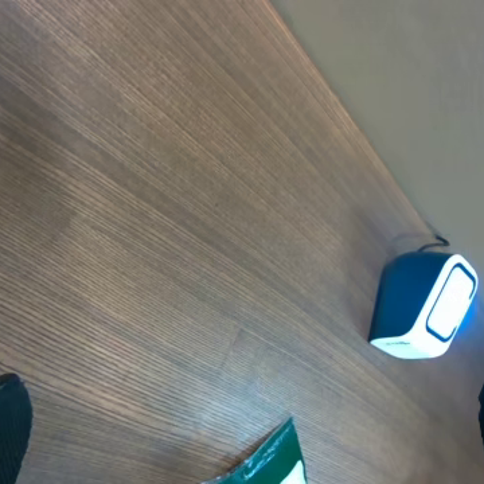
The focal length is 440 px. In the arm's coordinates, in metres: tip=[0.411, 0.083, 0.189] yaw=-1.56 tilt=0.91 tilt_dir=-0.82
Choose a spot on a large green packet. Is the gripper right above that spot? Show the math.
Large green packet: pixel (273, 452)
Going straight down, the gripper lands at: (4, 329)
Error right in the picture ≈ 0.218 m
Error up in the picture ≈ -0.118 m
Picture right, in the arm's axes = (cos(yaw), sin(yaw)) = (cos(-1.56), sin(-1.56)) = (0.011, -1.000)
Picture up, in the arm's axes = (-sin(yaw), cos(yaw)) = (1.000, 0.011)
Move = error right * picture right + error up * picture up = 0.218 * (0.011, -1.000) + (-0.118) * (1.000, 0.011) = (-0.116, -0.219) m
New position = tip + move = (0.411, 0.083) + (-0.116, -0.219) = (0.295, -0.136) m
Distance to move = sqrt((-0.116)^2 + (-0.219)^2) = 0.248 m
Lined up (within 0.02 m)? 0.248 >= 0.02, so no
